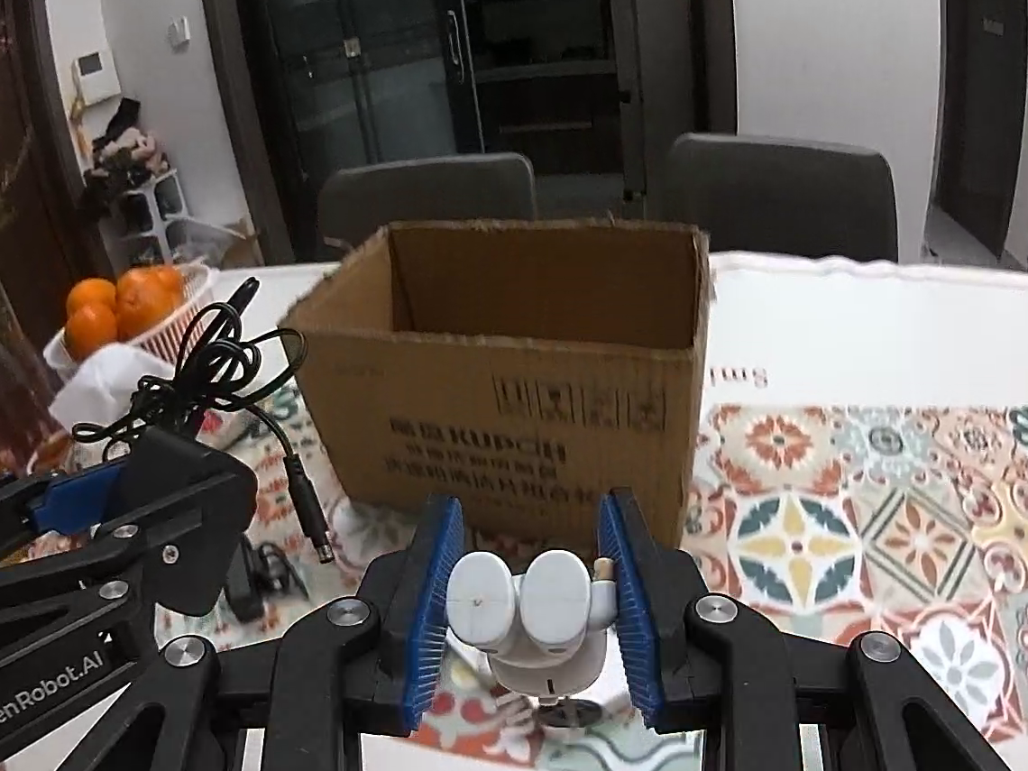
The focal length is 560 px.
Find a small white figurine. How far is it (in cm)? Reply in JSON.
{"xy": [542, 623], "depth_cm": 9.1}
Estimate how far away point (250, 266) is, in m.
1.760
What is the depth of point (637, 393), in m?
0.239
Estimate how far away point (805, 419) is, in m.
0.394
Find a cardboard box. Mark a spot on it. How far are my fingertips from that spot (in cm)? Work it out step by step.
Where the fingertips would meet: at (532, 516), depth: about 12.9 cm
Cardboard box: at (521, 371), depth: about 25.3 cm
Forward = object depth - fingertip depth = 25.3 - 12.9 = 12.4 cm
Right of the fingertips: about -0.4 cm
Down from the fingertips: about -3.3 cm
Distance = sqrt(forward^2 + right^2 + down^2) = sqrt(12.4^2 + (-0.4)^2 + (-3.3)^2) = 12.8 cm
